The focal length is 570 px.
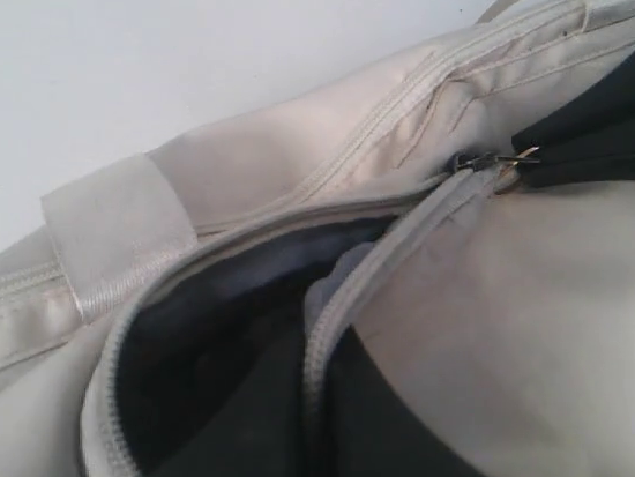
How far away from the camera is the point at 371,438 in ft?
0.25

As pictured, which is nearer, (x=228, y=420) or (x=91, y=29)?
(x=228, y=420)

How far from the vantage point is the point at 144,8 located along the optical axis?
0.36 m

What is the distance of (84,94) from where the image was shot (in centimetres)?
33.5

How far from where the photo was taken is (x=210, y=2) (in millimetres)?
384

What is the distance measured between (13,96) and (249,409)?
1.010 feet

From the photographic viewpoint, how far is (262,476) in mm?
66

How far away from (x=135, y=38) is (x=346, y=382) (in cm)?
32.9

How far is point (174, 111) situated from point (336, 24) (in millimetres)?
142

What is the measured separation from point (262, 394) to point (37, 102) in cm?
30.0

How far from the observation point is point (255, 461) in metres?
0.07

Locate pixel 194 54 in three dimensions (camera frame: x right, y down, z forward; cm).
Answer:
(-8.1, -12.1, 36.7)

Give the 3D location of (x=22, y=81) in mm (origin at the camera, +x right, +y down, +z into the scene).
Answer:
(-171, -91, 325)

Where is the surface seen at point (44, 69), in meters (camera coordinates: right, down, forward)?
(-0.162, -0.100, 0.331)

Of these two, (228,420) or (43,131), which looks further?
(43,131)

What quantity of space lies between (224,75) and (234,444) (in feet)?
1.07

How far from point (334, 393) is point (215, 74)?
31.5 centimetres

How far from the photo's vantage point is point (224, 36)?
37.9 centimetres

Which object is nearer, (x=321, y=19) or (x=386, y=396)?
(x=386, y=396)

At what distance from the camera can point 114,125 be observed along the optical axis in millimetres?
334

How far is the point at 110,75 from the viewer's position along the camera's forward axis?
0.34 meters
